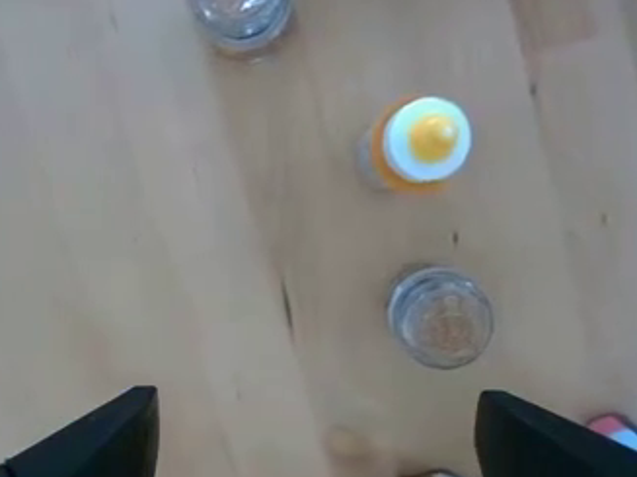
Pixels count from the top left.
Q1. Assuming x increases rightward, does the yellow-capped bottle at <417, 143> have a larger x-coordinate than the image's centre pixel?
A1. yes

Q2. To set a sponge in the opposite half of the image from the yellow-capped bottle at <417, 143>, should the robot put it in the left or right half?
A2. left

